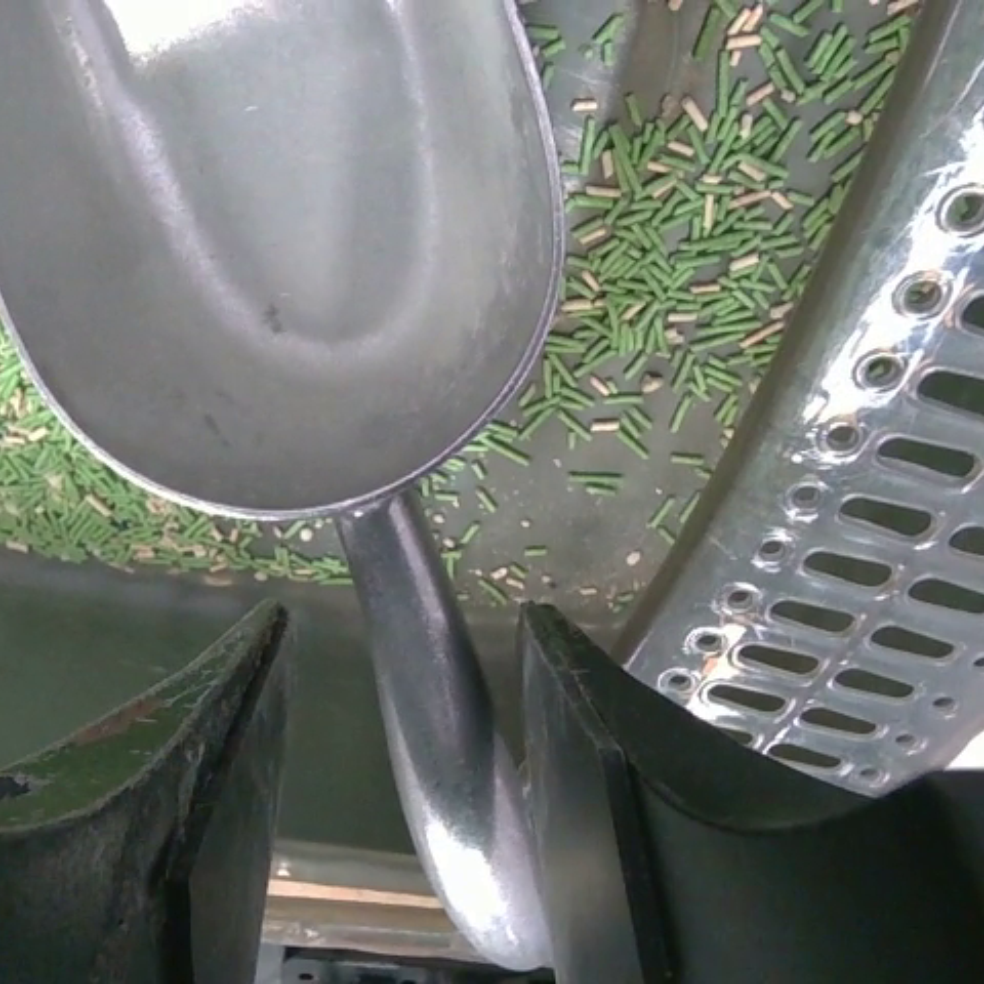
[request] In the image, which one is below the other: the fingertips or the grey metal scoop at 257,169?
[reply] The fingertips appear below the grey metal scoop at 257,169 in the image.
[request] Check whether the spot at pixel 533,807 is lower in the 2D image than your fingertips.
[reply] Yes.
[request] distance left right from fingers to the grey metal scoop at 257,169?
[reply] It's 0.024 metres left.
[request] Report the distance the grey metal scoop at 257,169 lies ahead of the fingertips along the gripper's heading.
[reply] 0.050 metres more.
